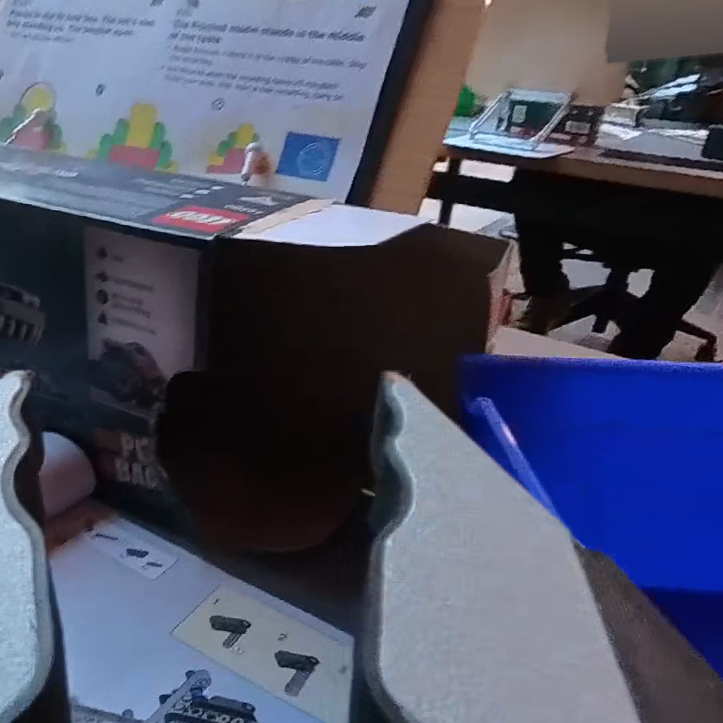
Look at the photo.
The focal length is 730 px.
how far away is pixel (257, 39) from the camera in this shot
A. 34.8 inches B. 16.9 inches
B
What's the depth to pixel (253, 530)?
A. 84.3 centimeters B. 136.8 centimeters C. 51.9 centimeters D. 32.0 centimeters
D
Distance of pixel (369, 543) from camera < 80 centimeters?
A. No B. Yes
B
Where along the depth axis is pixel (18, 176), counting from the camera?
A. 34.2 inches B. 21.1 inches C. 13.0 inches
C
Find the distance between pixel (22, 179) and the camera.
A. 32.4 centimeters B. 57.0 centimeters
A
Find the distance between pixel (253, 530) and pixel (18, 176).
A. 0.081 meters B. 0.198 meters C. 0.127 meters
B
